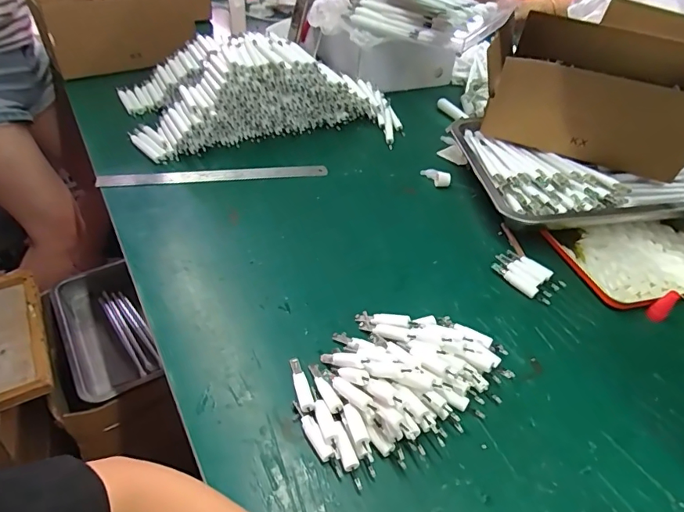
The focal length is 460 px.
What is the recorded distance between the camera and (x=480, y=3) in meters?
0.995

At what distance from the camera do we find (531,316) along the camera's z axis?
0.526 m

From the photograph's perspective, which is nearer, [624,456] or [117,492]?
[117,492]

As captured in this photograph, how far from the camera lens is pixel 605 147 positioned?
25.75 inches

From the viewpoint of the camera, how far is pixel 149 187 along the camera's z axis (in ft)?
2.193

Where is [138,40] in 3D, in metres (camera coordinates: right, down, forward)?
(-0.449, -0.475, 1.018)

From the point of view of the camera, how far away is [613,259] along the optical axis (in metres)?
0.596

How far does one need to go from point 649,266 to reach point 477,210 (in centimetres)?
22.4

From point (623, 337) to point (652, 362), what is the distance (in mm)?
36

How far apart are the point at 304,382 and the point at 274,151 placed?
17.00 inches

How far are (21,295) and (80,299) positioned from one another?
16.4cm

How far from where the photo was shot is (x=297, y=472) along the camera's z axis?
1.248ft

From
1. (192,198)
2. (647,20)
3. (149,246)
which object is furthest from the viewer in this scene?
(647,20)

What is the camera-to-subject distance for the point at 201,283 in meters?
0.529

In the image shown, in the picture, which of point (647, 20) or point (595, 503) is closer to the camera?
point (595, 503)

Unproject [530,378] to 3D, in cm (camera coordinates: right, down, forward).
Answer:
(18.8, 12.3, 46.5)

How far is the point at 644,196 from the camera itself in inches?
24.76

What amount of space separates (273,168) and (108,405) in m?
0.523

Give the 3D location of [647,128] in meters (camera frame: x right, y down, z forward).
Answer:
(0.398, -0.166, 0.610)

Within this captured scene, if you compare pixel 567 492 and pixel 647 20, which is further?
pixel 647 20

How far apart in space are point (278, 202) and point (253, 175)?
0.084m

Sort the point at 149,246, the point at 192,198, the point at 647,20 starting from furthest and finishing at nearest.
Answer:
1. the point at 647,20
2. the point at 192,198
3. the point at 149,246

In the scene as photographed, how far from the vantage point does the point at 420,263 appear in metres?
0.580
